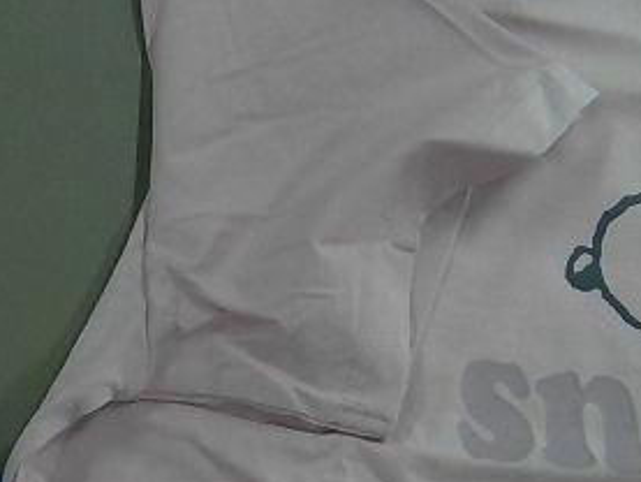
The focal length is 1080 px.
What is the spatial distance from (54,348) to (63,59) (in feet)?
0.329

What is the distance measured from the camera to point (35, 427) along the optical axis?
30.3 centimetres

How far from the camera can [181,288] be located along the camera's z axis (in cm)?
33.4

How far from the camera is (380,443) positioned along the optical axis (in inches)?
13.46

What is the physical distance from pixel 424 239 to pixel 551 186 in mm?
55

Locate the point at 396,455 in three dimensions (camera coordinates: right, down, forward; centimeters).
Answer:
(2.4, 6.8, 34.2)

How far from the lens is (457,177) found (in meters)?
0.386

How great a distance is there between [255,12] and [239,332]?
0.391ft

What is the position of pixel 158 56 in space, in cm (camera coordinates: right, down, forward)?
(-5.5, -6.2, 36.8)

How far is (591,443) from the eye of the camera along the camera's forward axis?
1.196ft

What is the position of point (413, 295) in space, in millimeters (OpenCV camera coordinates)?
(30, 18, 364)

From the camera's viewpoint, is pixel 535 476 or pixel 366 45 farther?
pixel 366 45

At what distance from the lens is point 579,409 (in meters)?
0.369

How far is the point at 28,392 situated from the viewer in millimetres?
315

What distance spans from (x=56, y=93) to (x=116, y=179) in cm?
3.5

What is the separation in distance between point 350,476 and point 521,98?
0.155 metres

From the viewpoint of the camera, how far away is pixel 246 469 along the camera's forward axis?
1.066ft

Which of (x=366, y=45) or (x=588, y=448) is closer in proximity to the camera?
(x=588, y=448)

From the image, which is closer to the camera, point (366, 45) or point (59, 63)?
point (59, 63)

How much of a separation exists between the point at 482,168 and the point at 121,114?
0.127 metres

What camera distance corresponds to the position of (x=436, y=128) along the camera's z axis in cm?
39.1
